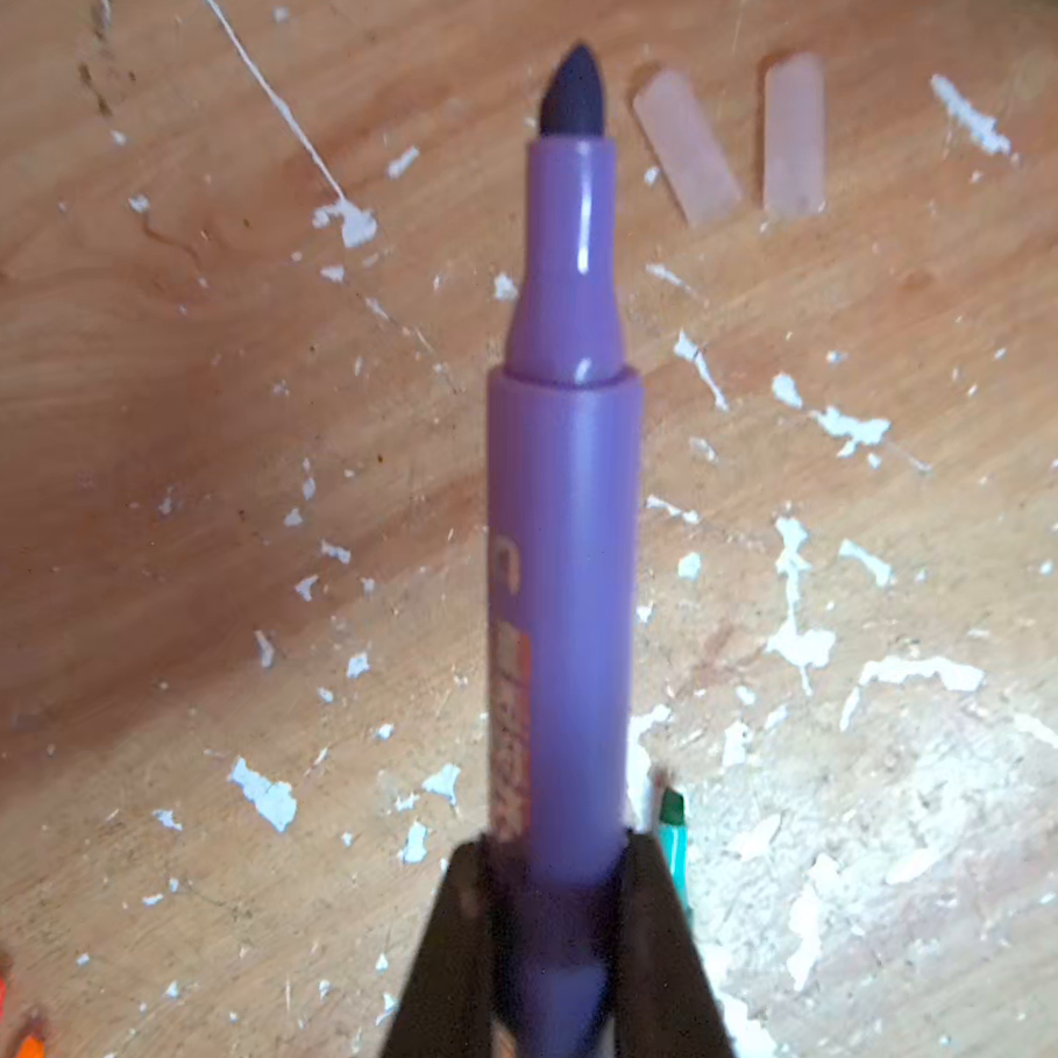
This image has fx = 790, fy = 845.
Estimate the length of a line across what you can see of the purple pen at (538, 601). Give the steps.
Physical span ≈ 1.4 cm
Edge pixels: (488, 600), (630, 605)
Span in the image = √((630 - 488)² + (605 - 600)²) = 142 px
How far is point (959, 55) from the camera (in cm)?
22.2
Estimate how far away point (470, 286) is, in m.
0.213
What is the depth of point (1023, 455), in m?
0.211
